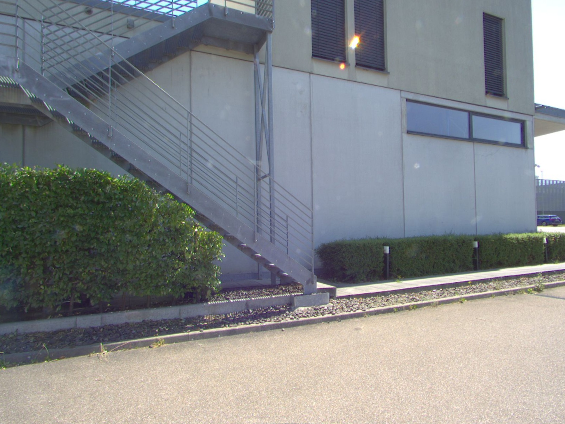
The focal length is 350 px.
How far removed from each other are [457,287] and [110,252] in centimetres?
653

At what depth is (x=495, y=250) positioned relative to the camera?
9.14 meters

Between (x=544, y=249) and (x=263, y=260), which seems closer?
(x=263, y=260)

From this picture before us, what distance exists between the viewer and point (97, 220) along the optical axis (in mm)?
4559

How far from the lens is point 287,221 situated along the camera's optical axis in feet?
22.3

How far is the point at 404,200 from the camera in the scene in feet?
31.4

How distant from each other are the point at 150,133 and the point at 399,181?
6.55 metres

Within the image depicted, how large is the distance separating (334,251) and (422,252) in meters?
2.21

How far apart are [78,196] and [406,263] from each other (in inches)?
261

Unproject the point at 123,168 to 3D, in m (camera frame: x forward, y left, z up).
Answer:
(5.67, 2.58, 0.69)

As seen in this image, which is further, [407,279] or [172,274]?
[407,279]

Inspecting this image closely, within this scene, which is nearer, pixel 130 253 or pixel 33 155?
pixel 130 253

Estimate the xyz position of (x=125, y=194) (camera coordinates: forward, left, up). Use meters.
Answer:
(4.74, 2.12, 0.23)

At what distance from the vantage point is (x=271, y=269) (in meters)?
6.51

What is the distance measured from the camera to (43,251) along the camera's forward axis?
4.29 metres

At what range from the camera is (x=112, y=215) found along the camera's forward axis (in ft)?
15.1

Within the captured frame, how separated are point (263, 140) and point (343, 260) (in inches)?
119

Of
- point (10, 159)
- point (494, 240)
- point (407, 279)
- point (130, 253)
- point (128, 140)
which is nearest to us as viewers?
point (130, 253)

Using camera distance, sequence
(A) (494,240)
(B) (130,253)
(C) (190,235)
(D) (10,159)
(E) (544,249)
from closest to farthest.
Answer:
(B) (130,253) → (C) (190,235) → (D) (10,159) → (A) (494,240) → (E) (544,249)

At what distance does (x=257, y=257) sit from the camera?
6.24 metres

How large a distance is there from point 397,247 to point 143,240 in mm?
5469

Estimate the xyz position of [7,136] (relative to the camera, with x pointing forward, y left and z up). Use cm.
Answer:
(612, 477, 126)

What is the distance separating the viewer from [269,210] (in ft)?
22.2
